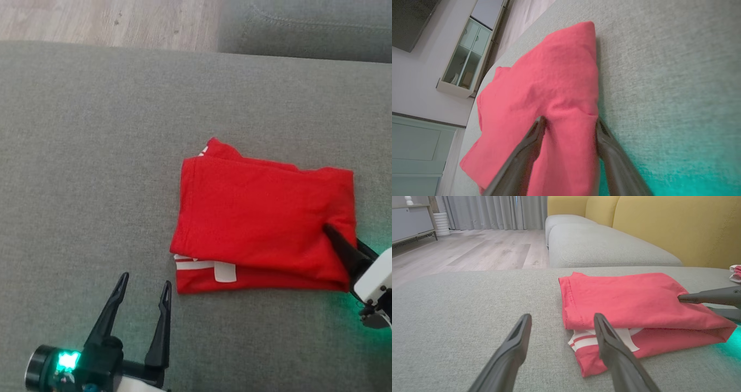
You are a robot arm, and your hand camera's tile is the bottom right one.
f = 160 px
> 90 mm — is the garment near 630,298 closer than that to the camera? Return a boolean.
false
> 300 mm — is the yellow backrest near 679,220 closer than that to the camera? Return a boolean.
false
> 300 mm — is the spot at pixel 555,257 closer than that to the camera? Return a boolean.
false
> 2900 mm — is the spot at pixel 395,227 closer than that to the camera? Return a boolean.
true
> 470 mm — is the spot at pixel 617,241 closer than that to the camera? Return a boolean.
false
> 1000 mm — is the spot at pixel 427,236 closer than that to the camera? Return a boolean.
false
